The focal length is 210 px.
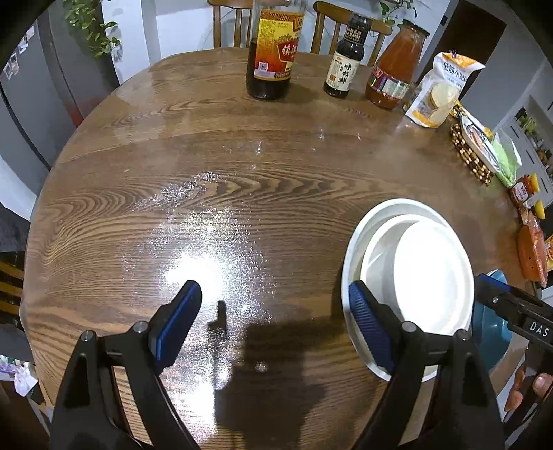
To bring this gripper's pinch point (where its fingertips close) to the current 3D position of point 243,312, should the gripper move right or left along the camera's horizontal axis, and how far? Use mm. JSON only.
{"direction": "left", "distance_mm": 25}

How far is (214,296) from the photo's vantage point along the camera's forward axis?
0.149 m

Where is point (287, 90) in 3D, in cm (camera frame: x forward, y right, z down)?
(27.3, 1.6, -20.4)

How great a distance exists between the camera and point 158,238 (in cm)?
16.0

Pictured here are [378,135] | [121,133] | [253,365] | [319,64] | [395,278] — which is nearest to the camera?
[395,278]

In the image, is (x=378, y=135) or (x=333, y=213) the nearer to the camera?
(x=333, y=213)

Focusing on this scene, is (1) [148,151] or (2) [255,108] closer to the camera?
(1) [148,151]

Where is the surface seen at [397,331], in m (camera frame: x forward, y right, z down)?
(0.068, 0.049, 0.042)

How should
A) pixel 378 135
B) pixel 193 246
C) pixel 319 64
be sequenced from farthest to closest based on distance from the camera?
1. pixel 319 64
2. pixel 378 135
3. pixel 193 246

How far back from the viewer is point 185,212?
0.568 ft

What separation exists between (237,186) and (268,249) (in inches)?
2.59

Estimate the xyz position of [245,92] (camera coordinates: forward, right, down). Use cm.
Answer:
(25.8, -4.4, -19.0)

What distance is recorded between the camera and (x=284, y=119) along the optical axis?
9.46 inches

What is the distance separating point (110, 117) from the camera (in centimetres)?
21.8

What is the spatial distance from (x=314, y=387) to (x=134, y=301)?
15.6 cm

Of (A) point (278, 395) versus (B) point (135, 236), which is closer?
(A) point (278, 395)

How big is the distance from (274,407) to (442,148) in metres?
0.461

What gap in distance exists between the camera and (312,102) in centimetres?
26.8

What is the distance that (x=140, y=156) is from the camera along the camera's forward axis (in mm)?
192

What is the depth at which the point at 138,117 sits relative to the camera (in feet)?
0.721

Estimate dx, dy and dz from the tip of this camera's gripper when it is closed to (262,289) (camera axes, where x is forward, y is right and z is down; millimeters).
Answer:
(26, -11, 13)

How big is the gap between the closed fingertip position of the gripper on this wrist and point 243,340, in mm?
55

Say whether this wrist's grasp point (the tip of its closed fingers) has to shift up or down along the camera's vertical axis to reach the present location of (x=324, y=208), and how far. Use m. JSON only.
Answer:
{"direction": "up", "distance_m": 0.051}

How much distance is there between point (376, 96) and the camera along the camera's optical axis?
0.928 ft

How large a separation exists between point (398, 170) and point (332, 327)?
207 mm

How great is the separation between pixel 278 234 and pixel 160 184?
0.404 feet

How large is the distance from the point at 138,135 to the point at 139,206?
110 mm
